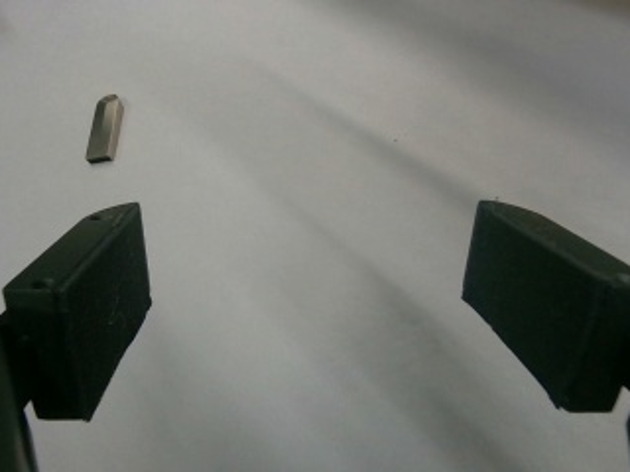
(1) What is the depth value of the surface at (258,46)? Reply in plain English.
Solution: Roughly 20.7 cm from the viewpoint.
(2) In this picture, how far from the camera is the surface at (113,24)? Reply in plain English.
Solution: Looks like 23.5 cm.
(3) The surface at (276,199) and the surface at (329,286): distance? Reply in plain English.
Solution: Somewhere around 4.2 cm.
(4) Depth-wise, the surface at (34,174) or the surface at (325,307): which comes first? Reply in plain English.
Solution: The surface at (325,307) is in front.
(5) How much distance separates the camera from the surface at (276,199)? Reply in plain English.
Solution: Looks like 16.7 cm.
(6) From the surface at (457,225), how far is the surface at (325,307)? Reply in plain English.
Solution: Approximately 5.3 cm.
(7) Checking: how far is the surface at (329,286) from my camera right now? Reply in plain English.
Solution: About 14.9 cm from the camera.
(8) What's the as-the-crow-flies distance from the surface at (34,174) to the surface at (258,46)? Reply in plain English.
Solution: Straight line: 12.5 cm.
